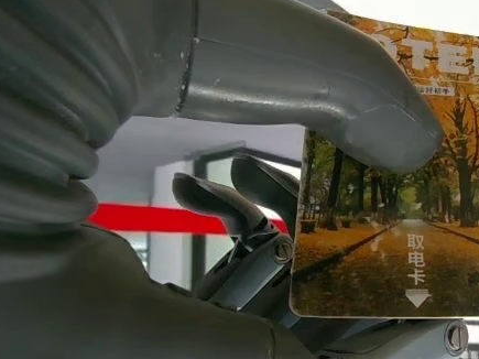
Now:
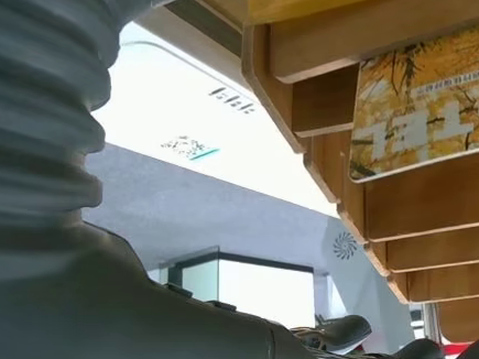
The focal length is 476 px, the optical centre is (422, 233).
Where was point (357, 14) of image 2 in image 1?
out of view
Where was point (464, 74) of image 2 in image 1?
out of view
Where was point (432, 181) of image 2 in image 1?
out of view
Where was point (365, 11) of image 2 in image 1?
out of view
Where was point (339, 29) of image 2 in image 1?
out of view
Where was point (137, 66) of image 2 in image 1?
out of view
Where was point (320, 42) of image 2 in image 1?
out of view
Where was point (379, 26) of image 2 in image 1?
out of view
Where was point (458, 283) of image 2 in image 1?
out of view
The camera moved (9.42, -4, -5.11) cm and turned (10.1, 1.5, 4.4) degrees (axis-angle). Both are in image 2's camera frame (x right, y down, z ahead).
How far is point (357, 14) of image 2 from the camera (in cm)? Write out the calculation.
Same point in image 1: out of view, so can't triangulate
Depth by eye ≈ 13.1 cm
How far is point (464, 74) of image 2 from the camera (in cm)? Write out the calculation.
Same point in image 1: out of view, so can't triangulate
Depth by eye ≈ 11.3 cm
